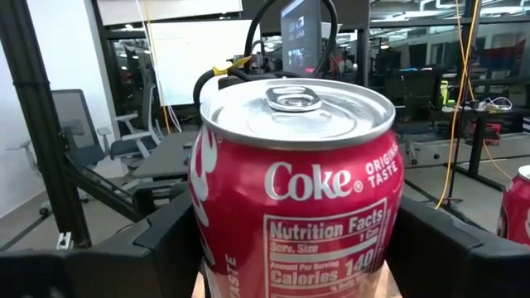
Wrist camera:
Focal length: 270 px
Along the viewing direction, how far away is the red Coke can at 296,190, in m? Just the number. 0.061
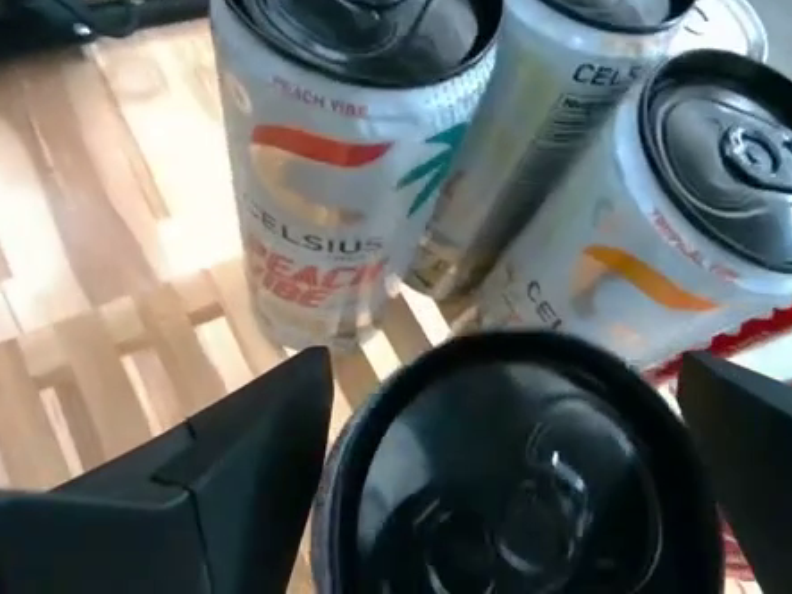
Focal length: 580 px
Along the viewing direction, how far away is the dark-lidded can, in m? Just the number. 0.082
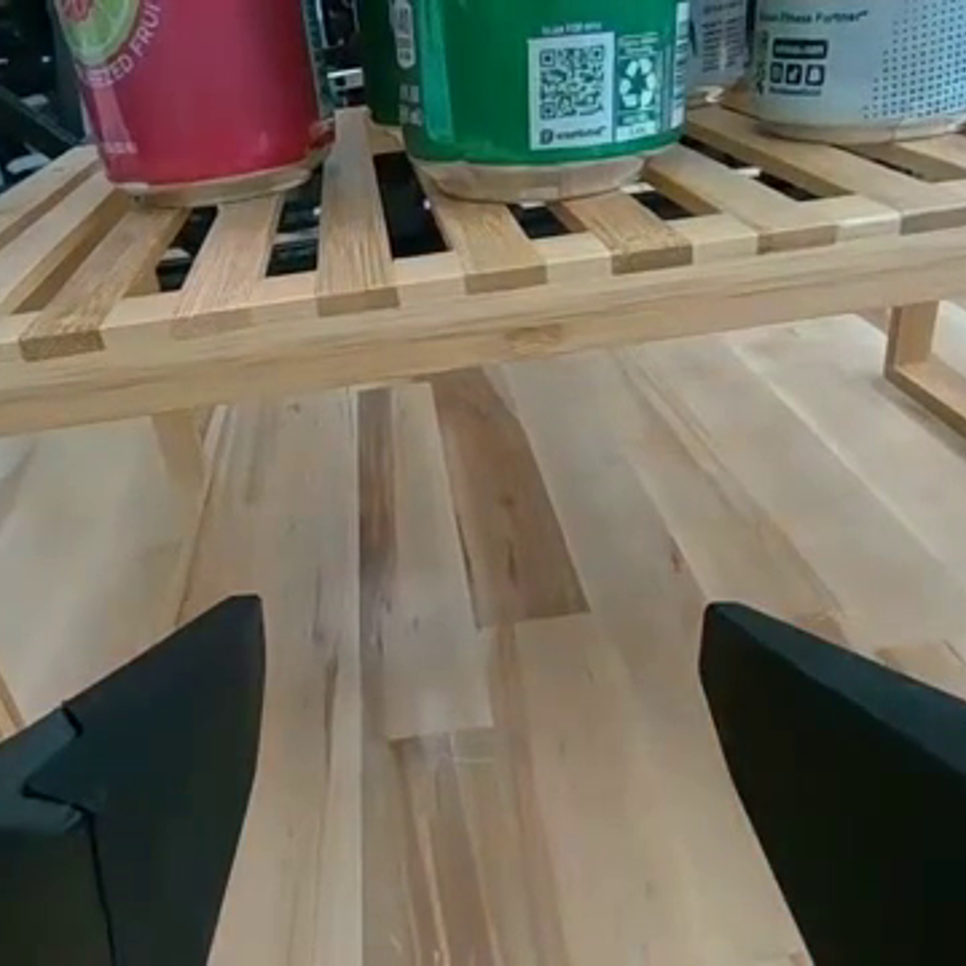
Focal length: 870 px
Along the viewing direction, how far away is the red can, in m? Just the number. 0.211
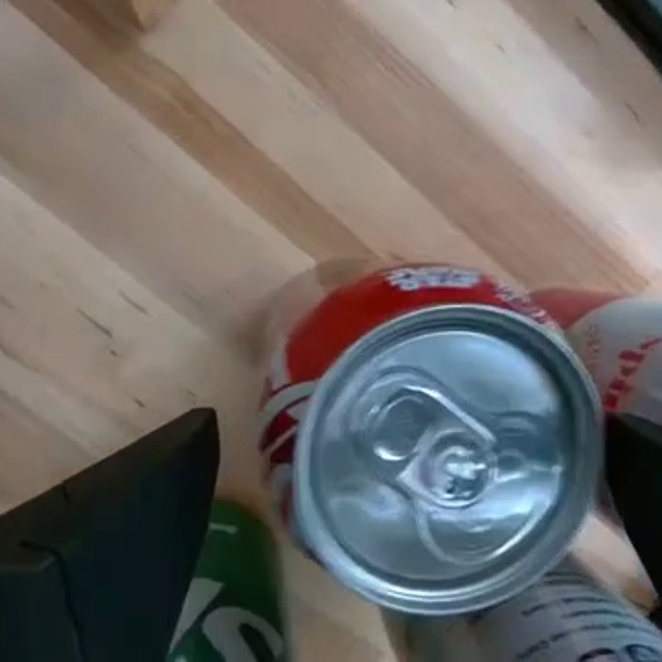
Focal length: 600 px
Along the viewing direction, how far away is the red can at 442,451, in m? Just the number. 0.105
